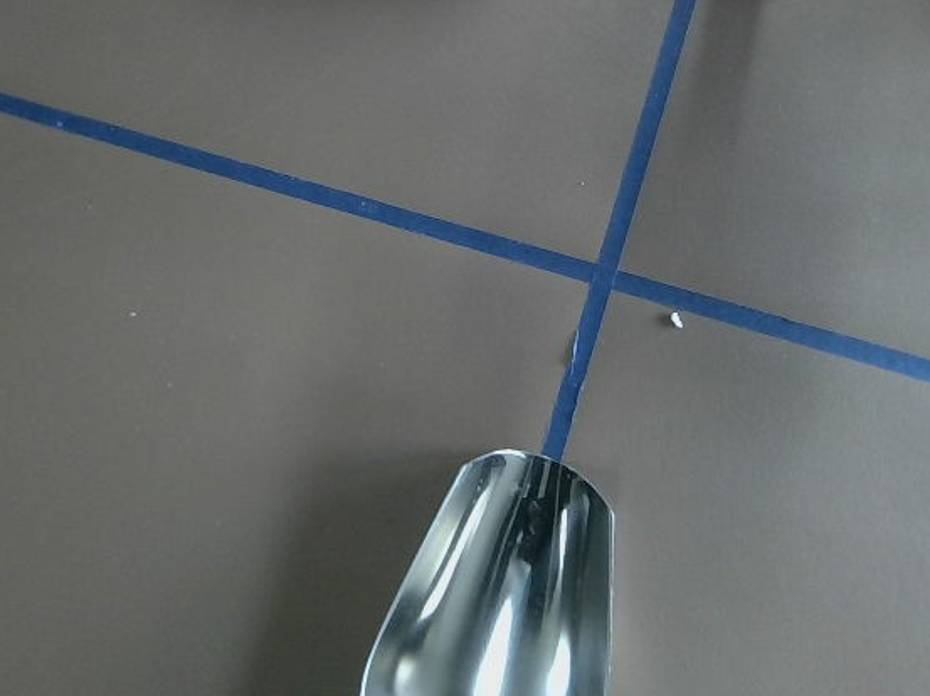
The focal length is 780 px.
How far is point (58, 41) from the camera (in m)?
0.406
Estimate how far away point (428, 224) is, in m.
0.381
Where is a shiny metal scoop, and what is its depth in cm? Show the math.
Location: (501, 611)
Edges: (407, 573), (611, 573)
Apparent size = 611 - 407 = 204 px
Actual size ≈ 8.9 cm
Distance from the camera = focal length × actual size / apparent size = 780 × 8.9 / 204 = 34.0 cm
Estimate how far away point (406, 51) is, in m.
0.395
